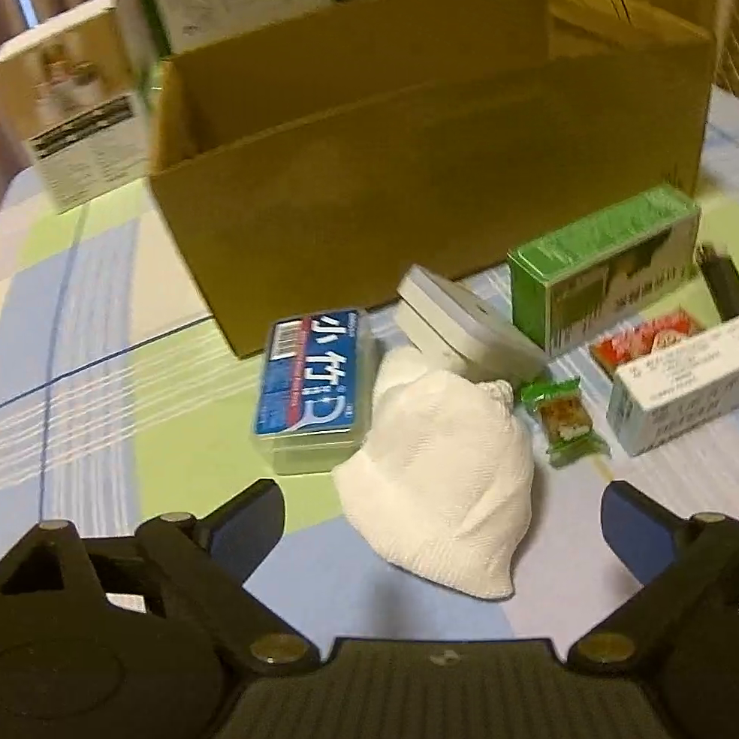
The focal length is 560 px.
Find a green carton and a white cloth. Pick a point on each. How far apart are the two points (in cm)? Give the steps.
Green carton: pixel (586, 275), depth ~ 26.6 cm
White cloth: pixel (435, 490), depth ~ 21.4 cm
Gap in the image plane ~ 11.6 cm
Depth gap = 26.6 - 21.4 = 5.2 cm
Straight-line distance = sqrt(gap in the image plane**2 + depth gap**2) = sqrt(11.6**2 + 5.2**2) = 12.7 cm
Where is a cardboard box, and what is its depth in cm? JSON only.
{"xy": [352, 143], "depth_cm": 24.9}
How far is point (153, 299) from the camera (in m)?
0.37
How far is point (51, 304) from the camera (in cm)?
37.7
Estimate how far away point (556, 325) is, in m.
0.28
